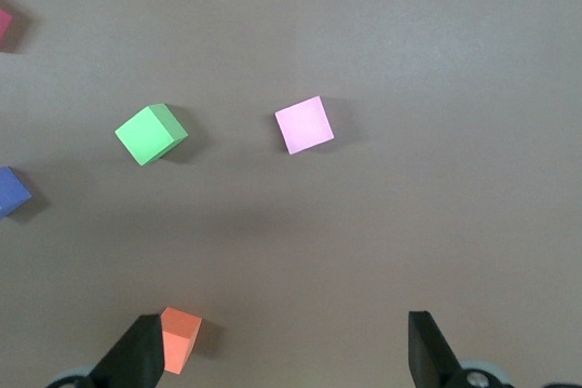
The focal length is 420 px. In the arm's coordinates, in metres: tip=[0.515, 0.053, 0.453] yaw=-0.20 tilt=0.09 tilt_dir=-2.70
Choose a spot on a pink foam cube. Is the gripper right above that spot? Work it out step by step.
Pink foam cube: pixel (303, 121)
Where the gripper would land: (325, 154)
Gap right in the picture ~ -0.027 m
Gap up in the picture ~ 0.053 m
Picture right, in the arm's axes = (cos(yaw), sin(yaw)) = (cos(-0.20), sin(-0.20)) = (0.980, -0.199)
Picture up, in the arm's axes = (-sin(yaw), cos(yaw)) = (0.199, 0.980)
Move = gap right * picture right + gap up * picture up = -0.027 * (0.980, -0.199) + 0.053 * (0.199, 0.980) = (-0.016, 0.057) m
Goal = tip + move = (0.515, 0.053) + (-0.016, 0.057) = (0.499, 0.110) m
Distance to move = sqrt((-0.016)**2 + 0.057**2) = 0.059 m
Lined up (within 0.02 m)? 0.059 >= 0.02, so no
